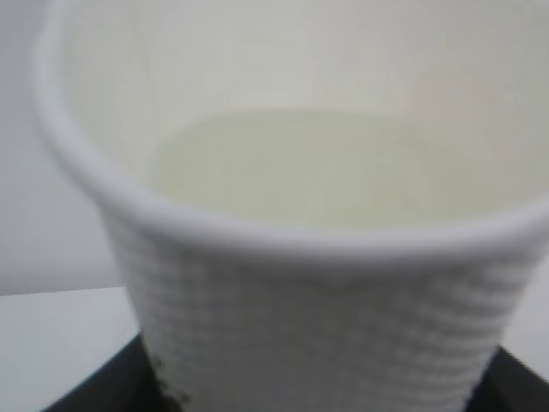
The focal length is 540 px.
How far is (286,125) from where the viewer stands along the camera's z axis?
12.8cm

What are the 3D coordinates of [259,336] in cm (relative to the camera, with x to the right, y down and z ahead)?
(-0.2, 1.6, 6.4)

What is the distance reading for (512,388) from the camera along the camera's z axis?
0.083 metres

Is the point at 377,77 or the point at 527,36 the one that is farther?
the point at 377,77

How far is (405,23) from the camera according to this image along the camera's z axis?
0.362 ft

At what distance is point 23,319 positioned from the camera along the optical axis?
13.59 inches

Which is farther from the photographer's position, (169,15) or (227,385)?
(169,15)

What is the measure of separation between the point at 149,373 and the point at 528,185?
0.240 feet

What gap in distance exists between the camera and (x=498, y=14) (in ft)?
0.321

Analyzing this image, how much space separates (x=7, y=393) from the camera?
0.296 m

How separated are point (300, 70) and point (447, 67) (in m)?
0.032

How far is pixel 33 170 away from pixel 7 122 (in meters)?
0.033

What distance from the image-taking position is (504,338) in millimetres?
334

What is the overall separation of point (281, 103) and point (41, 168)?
25.7 centimetres

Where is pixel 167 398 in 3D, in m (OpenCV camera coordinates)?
(-0.020, 0.035, 0.100)

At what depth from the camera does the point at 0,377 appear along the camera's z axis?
1.002 ft

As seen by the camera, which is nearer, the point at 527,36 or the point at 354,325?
the point at 354,325

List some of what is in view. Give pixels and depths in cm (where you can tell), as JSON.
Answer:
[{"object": "paper cup", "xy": [330, 325], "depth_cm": 6.1}, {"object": "water", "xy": [312, 167]}]
